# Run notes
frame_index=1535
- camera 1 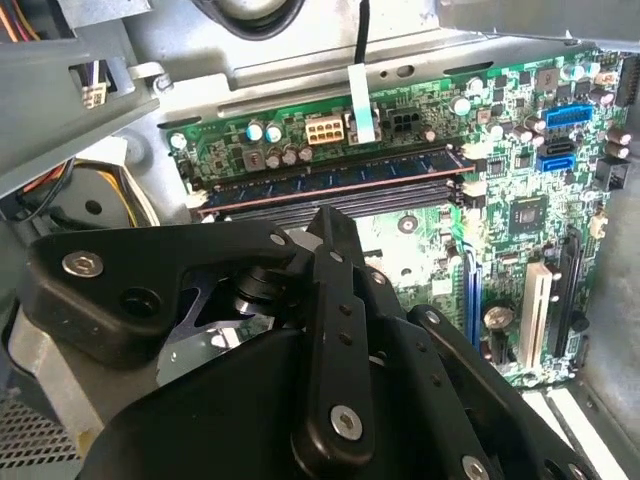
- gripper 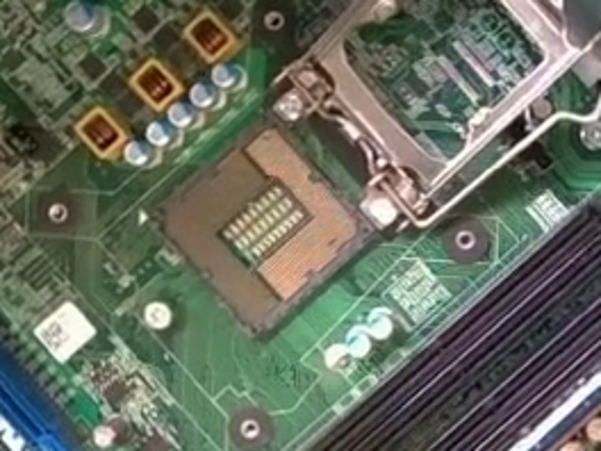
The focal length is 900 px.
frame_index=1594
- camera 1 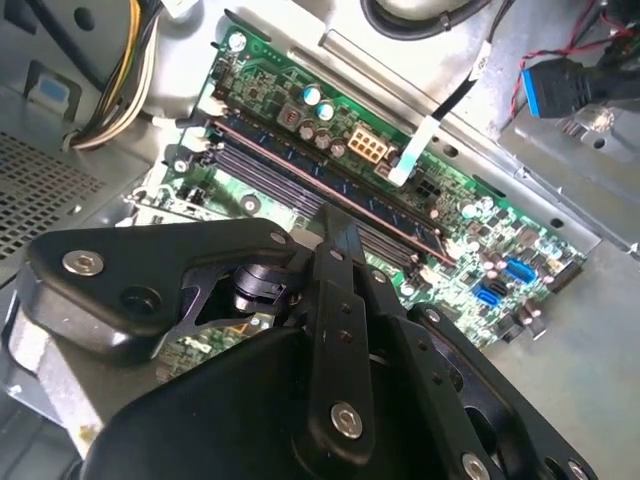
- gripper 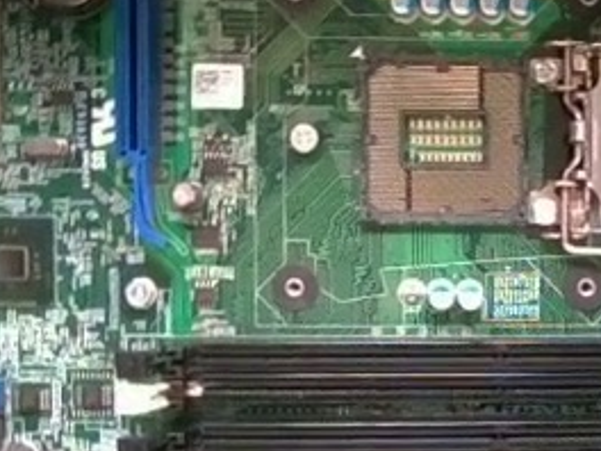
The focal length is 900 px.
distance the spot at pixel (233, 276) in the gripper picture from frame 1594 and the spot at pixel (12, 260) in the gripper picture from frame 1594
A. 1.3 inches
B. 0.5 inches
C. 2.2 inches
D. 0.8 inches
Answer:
C
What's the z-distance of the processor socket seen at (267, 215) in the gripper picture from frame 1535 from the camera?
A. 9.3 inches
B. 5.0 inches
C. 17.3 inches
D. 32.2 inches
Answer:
A
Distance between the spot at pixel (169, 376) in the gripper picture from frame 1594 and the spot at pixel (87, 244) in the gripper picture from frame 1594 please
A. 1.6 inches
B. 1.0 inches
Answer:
A
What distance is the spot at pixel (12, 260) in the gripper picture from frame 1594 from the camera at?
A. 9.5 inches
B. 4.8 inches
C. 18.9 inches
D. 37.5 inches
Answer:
A
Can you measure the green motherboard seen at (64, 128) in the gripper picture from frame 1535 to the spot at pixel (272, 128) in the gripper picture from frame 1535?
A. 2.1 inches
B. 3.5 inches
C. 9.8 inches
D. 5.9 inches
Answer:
A
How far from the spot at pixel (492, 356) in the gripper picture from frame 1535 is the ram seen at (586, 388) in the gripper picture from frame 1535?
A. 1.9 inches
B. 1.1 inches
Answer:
B
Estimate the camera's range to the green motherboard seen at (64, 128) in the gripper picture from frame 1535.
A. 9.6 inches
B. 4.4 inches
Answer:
A
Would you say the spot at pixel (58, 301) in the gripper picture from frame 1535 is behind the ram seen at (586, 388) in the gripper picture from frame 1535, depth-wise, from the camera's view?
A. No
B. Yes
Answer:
B
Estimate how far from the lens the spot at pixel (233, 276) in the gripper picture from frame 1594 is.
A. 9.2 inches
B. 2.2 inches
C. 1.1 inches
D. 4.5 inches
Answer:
A
